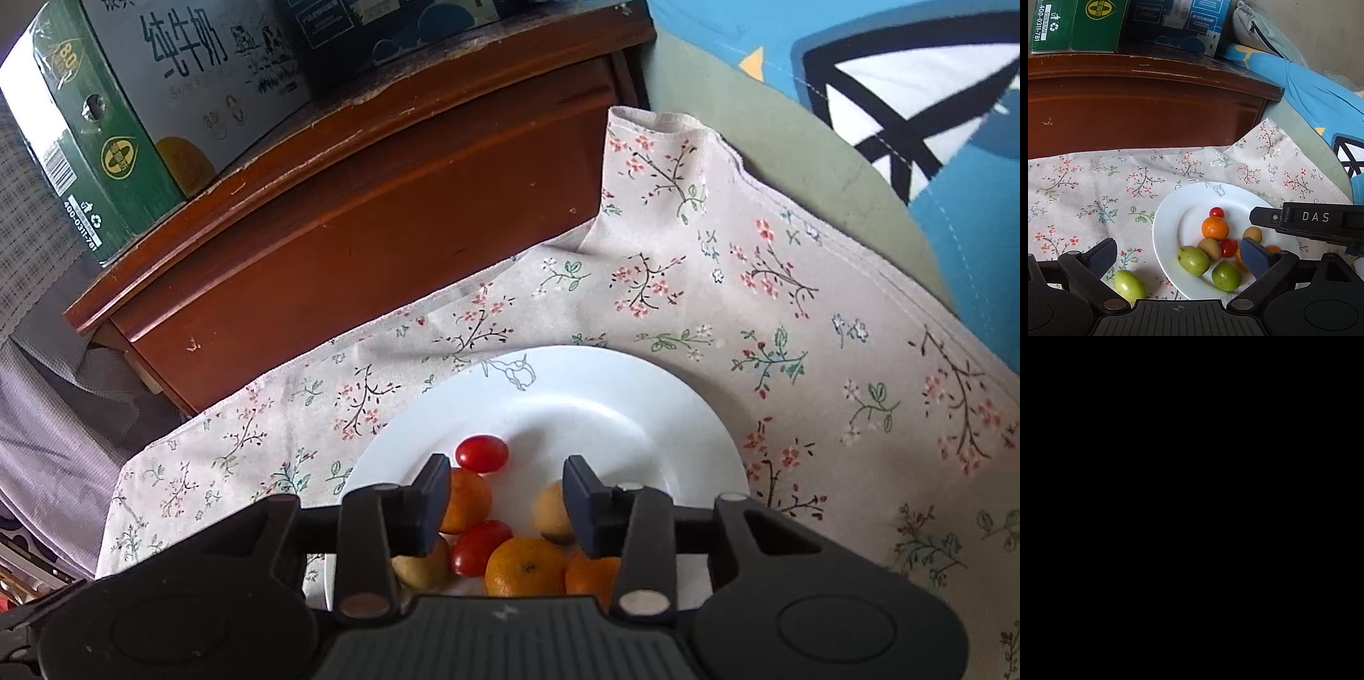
From the camera, how far is the cherry tomato at pixel 1217,212 in cm? Roughly is fine. Reply in plain English.
Answer:
Judging by eye, the cherry tomato at pixel 1217,212 is 28 centimeters from the camera.
What's the depth of the white plate at pixel 1170,220 in this frame in cm? Roughly is fine. Reply in plain English.
Answer:
The depth of the white plate at pixel 1170,220 is 26 centimeters.
Quick one: how much further out is the scuffed reddish wooden cabinet at pixel 1132,115 than the mandarin at pixel 1215,228 in cm? Roughly is fine. Reply in plain English.
Answer:
Relative to the mandarin at pixel 1215,228, the scuffed reddish wooden cabinet at pixel 1132,115 is further back by 6 centimeters.
Tell me how far into the scene the tan oval fruit at pixel 1209,248 sits, measured from the camera. Measure in cm. Roughly is fine. Reply in plain English.
Answer:
The camera sees the tan oval fruit at pixel 1209,248 at a depth of 22 centimeters.
Depth comparison between the spot at pixel 1347,153 and the spot at pixel 1124,57: which is farther? Reply in plain English.
Answer:
Between the spot at pixel 1347,153 and the spot at pixel 1124,57, the object deeper in the scene is the spot at pixel 1347,153.
how far away is the spot at pixel 1321,56 from the camera in this shot
Measure in cm. Roughly is fine. Reply in plain English.
Answer:
The camera is separated from the spot at pixel 1321,56 by 85 centimeters.
